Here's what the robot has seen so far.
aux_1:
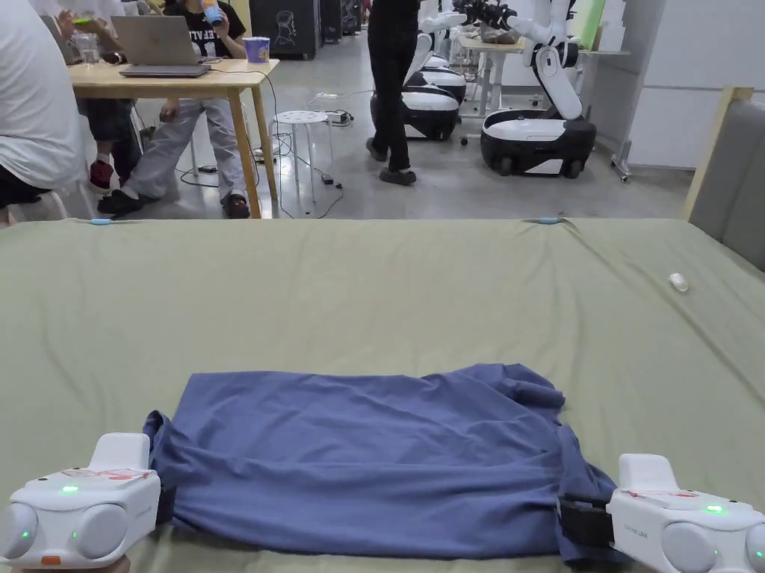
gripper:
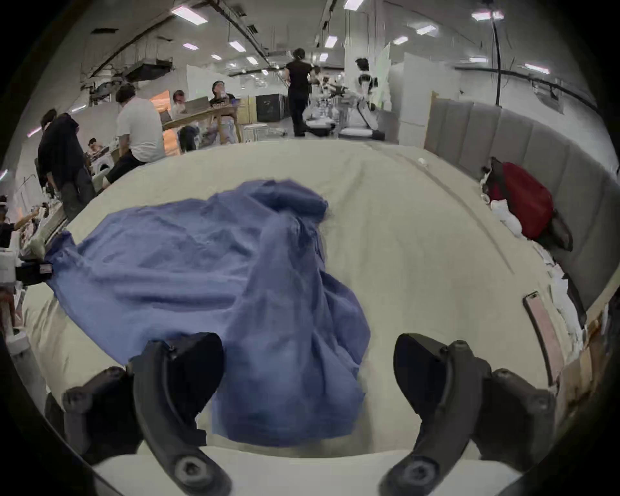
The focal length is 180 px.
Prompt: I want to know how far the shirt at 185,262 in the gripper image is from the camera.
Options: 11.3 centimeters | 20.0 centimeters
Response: 20.0 centimeters

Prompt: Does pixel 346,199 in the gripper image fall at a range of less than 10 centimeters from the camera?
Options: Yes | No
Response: No

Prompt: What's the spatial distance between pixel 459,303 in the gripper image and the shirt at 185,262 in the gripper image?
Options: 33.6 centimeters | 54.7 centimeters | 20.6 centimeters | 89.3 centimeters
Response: 33.6 centimeters

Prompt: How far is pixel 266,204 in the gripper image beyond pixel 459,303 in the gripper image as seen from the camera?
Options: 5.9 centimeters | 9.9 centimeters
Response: 9.9 centimeters

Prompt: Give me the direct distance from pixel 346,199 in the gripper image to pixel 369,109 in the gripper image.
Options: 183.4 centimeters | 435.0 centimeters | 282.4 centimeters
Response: 282.4 centimeters

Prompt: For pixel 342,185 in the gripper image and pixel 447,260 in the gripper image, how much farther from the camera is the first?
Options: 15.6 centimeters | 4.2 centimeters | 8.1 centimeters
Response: 15.6 centimeters

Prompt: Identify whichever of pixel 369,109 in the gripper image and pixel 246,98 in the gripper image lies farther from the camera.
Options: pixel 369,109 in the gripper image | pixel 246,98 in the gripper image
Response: pixel 246,98 in the gripper image

